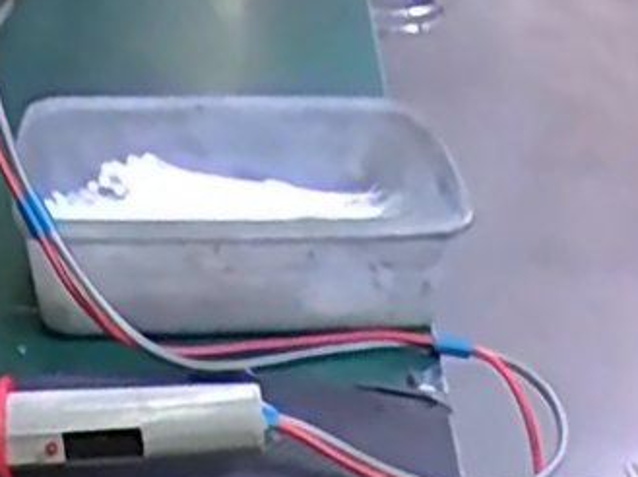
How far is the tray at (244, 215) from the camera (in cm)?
66.9
